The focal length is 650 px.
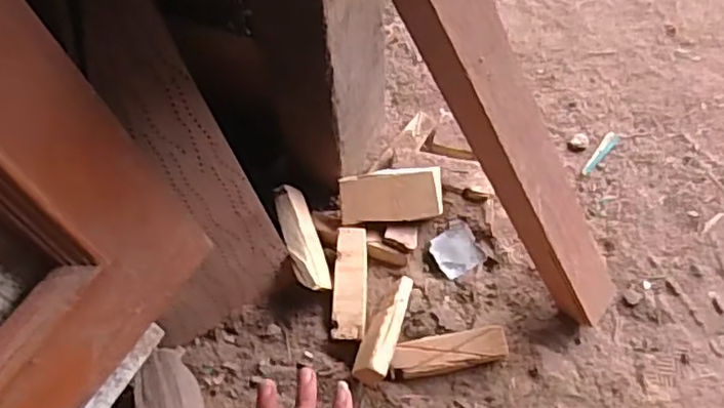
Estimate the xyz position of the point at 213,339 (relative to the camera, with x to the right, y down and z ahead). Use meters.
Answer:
(-0.168, 0.154, 0.737)

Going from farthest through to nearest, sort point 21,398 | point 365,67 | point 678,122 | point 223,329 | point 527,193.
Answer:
point 678,122
point 223,329
point 365,67
point 527,193
point 21,398

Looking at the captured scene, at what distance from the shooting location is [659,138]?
0.832 m

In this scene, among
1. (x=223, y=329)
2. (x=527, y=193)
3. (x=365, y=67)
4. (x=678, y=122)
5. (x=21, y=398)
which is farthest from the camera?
(x=678, y=122)

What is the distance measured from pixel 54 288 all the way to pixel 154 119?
0.169 m

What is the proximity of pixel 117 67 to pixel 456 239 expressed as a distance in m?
0.422

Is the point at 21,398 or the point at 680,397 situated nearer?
the point at 21,398

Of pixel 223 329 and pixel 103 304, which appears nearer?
pixel 103 304

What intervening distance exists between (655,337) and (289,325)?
0.408 metres

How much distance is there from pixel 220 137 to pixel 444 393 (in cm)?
36.0

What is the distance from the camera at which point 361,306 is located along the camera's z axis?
0.728m

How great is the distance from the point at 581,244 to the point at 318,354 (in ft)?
1.000

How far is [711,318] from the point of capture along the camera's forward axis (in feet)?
2.369

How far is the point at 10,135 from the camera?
0.424m

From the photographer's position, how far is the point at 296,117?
74.9 centimetres

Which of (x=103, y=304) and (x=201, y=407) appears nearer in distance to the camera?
(x=103, y=304)

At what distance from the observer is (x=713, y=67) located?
2.870 ft

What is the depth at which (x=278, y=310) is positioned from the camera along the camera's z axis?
2.419 ft

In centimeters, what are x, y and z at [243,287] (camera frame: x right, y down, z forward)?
(-13.2, 9.3, 72.2)

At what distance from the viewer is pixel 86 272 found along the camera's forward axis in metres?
0.505

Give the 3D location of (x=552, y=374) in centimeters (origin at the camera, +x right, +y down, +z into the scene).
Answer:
(20.6, 18.5, 70.4)

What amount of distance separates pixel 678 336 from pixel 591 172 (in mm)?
218

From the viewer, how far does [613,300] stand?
0.743 metres
